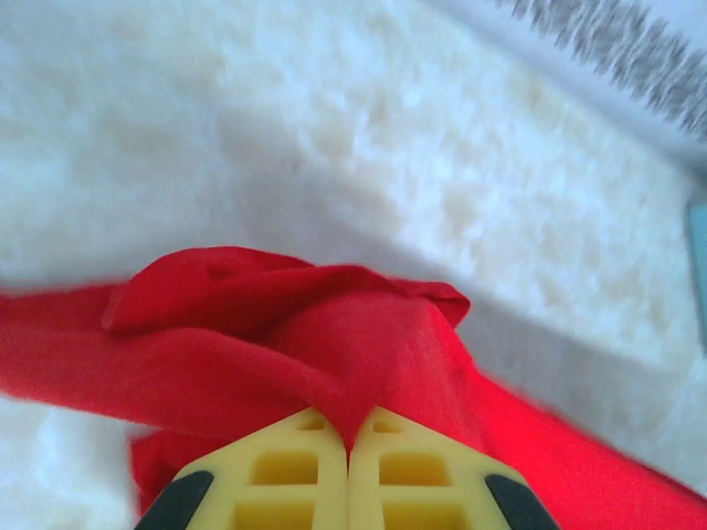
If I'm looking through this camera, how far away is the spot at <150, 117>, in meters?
0.309 meters
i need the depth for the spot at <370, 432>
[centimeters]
7.8 centimeters
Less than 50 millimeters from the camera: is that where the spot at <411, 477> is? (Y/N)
N
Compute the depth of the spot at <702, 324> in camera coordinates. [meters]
0.509 meters
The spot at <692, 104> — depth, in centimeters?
49.0 centimeters
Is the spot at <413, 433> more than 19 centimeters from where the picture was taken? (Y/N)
N
